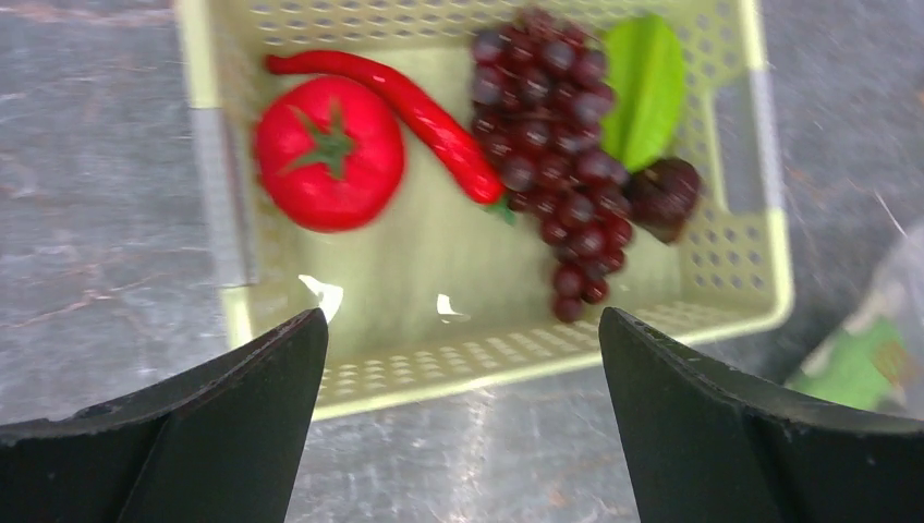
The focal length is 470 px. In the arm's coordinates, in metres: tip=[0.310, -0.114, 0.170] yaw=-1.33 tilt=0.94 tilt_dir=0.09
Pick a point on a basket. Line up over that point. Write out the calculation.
Basket: at (226, 208)
Going straight down, the gripper lands at: (416, 302)
Gap right in the image ≈ -0.090 m
Gap up in the image ≈ 0.045 m
Image right, in the arm's axes = (cos(yaw), sin(yaw)) = (cos(-1.33), sin(-1.33)) = (0.238, -0.971)
Image up, in the arm's axes = (-sin(yaw), cos(yaw)) = (0.971, 0.238)
Move = gap right · image right + gap up · image up = -0.090 · (0.238, -0.971) + 0.045 · (0.971, 0.238) = (0.022, 0.098) m
New position = tip + move = (0.310, -0.114) + (0.022, 0.098) = (0.332, -0.016) m
Length of the move = √(0.022² + 0.098²) = 0.100 m
Lined up before moving (within 0.02 m)? 0.100 ≥ 0.02, so no
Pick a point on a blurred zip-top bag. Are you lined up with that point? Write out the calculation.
Blurred zip-top bag: at (875, 340)
Going straight down, the gripper lands at: (416, 302)
Gap right in the image ≈ 0.314 m
Gap up in the image ≈ -0.031 m
Image right, in the arm's axes = (cos(yaw), sin(yaw)) = (cos(-1.33), sin(-1.33)) = (0.238, -0.971)
Image up, in the arm's axes = (-sin(yaw), cos(yaw)) = (0.971, 0.238)
Move = gap right · image right + gap up · image up = 0.314 · (0.238, -0.971) + (-0.031) · (0.971, 0.238) = (0.045, -0.312) m
New position = tip + move = (0.310, -0.114) + (0.045, -0.312) = (0.355, -0.426) m
Length of the move = √(0.045² + (-0.312)²) = 0.315 m
Lined up (within 0.02 m)? 0.315 ≥ 0.02, so no
